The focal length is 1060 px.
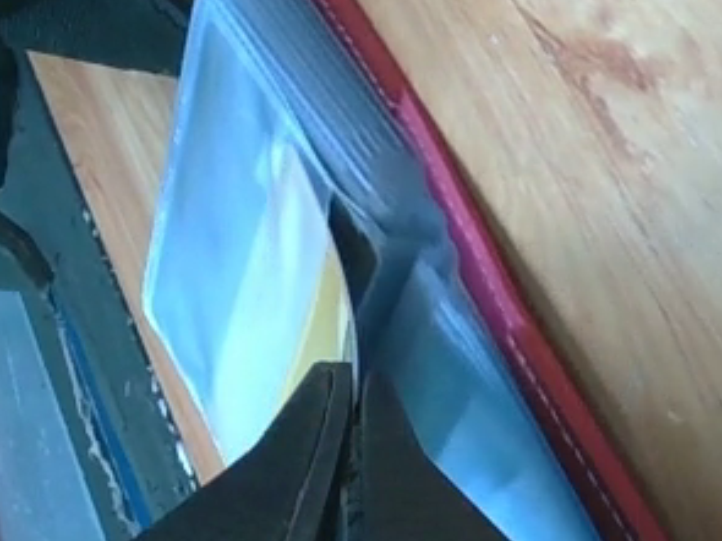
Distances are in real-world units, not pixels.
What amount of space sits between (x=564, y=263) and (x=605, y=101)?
23 mm

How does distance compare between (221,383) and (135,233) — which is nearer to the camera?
(221,383)

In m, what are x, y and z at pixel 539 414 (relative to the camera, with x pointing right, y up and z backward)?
(0.024, -0.019, -0.138)

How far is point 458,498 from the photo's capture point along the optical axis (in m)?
0.09

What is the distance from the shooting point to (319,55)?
0.550 feet

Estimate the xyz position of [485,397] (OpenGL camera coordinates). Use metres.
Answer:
(0.017, -0.017, -0.144)

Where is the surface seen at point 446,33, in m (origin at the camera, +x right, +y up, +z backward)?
(0.013, 0.034, -0.152)

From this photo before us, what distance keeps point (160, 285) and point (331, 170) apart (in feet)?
0.25

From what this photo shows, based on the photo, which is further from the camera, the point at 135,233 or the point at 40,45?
the point at 135,233

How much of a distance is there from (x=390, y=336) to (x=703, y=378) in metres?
0.05

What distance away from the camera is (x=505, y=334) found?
0.467 ft

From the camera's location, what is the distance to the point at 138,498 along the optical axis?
0.36 metres

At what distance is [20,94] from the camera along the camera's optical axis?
0.41 m

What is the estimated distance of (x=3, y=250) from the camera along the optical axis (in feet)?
0.61

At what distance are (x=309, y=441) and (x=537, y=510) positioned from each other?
42 mm

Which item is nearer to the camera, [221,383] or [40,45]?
[221,383]

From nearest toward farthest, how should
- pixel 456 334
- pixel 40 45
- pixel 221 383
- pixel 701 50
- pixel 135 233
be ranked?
1. pixel 701 50
2. pixel 456 334
3. pixel 221 383
4. pixel 40 45
5. pixel 135 233

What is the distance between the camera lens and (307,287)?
0.17m

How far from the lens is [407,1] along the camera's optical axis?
0.16 m

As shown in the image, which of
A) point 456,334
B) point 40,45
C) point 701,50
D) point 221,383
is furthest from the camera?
point 40,45

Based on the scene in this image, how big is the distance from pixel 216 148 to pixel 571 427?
0.09m

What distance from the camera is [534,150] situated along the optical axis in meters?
0.14
